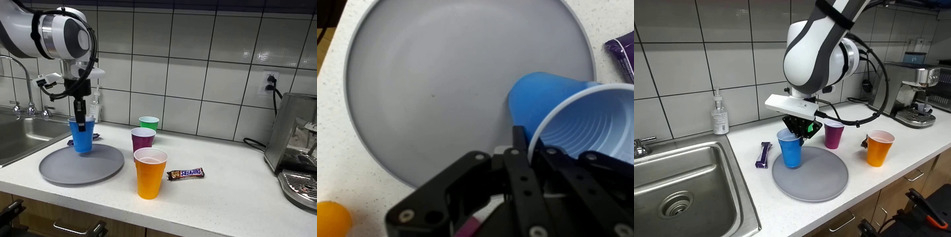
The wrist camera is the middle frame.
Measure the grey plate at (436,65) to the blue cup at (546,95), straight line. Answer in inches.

They're about 5.3 in apart.

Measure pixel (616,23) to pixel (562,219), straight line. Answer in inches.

They're about 9.4 in apart.

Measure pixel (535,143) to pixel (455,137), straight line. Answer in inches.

They're about 6.4 in apart.

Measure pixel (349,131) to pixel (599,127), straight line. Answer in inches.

They're about 10.4 in apart.

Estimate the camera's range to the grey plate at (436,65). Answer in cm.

Somewhere near 25.4 cm.

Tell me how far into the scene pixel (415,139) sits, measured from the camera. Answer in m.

That's 0.287 m.

